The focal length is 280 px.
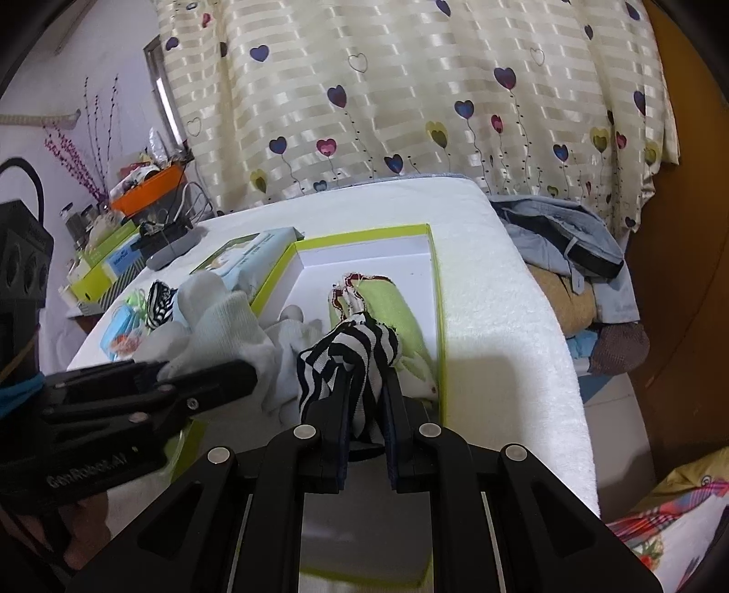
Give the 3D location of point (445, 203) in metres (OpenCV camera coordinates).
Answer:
(0.119, -0.147, 0.371)

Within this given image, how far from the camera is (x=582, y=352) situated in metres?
0.46

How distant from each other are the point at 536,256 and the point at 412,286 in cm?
37.9

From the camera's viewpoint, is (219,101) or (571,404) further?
(219,101)

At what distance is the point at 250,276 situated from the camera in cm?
23.2

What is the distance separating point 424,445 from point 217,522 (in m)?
0.06

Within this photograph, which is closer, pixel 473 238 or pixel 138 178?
pixel 473 238

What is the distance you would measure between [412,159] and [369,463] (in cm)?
64.9

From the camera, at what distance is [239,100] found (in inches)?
20.23

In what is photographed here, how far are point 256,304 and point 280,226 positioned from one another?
25.3 cm

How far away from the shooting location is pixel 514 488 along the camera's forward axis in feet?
0.17

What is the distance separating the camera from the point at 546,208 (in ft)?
1.59

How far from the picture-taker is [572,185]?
0.55 m

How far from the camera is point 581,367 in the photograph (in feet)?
1.52

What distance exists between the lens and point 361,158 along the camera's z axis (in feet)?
2.16

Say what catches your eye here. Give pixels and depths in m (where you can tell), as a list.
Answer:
- box (435, 292)
- white glove (291, 346): 0.146 m
- folded green cloth (391, 310): 0.158 m
- black-and-white striped cloth (351, 351): 0.110 m

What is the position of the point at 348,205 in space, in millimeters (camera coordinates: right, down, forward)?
(-22, -162, 433)

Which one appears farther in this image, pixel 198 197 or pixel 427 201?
pixel 198 197
